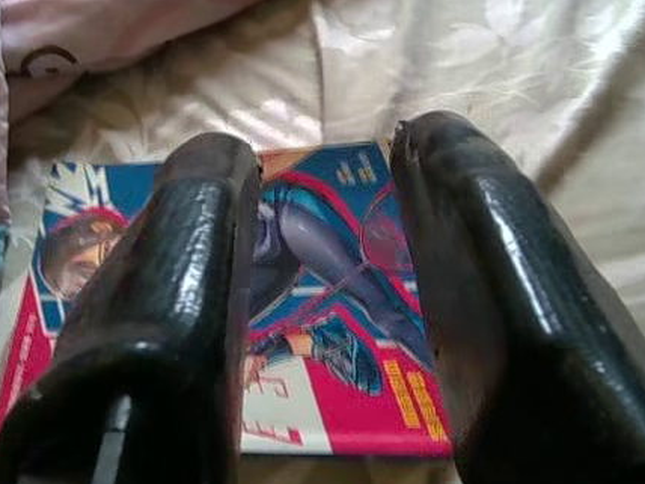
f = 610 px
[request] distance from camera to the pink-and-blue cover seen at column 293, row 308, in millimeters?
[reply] 277 millimeters
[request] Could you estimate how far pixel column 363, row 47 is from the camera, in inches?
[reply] 14.5 inches
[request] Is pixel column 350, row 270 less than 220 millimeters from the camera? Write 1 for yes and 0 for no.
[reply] 0
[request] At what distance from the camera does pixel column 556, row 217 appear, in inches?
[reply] 2.8 inches
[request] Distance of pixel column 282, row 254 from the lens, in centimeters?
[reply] 28.9 centimeters
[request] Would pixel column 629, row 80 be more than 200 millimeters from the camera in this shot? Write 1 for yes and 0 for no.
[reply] 1
